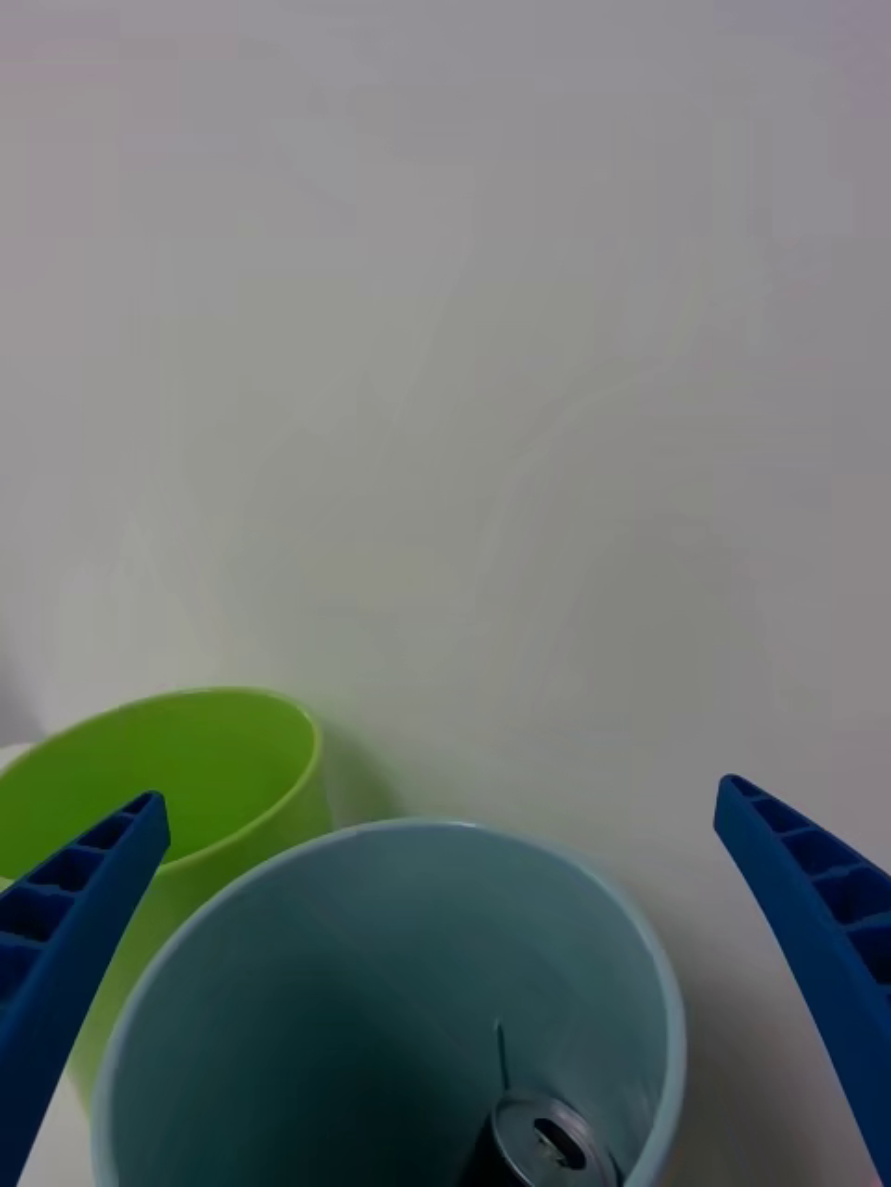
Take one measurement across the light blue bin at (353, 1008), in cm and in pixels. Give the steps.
Actual size ≈ 16.3 cm
Edge pixels: (129, 1004), (680, 1004)
Apparent size = 680 - 129 = 551 px
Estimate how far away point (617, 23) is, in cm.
19.7
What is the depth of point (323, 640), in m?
0.38
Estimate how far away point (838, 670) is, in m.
0.22
